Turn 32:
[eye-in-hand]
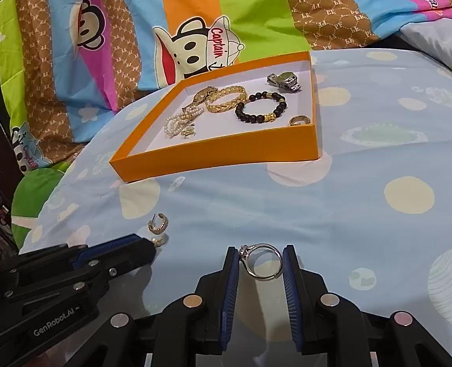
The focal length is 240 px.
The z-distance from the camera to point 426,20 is 27.5cm.
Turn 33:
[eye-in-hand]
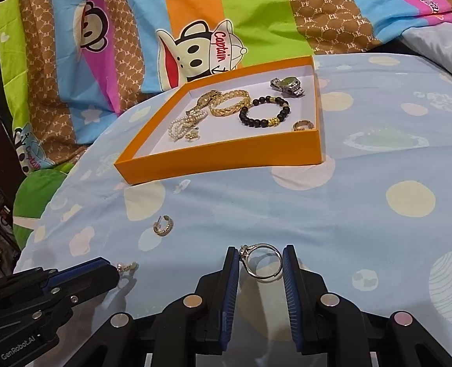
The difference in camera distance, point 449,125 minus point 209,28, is -33.6cm.
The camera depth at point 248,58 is 47.7cm.
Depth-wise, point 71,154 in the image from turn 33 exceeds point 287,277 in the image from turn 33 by 51.7cm.
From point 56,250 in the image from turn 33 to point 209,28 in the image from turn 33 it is 52.9cm.
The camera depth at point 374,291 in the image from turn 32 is 9.5cm.
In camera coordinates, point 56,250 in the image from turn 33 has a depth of 24.3cm.
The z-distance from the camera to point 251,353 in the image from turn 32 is 9.9cm.
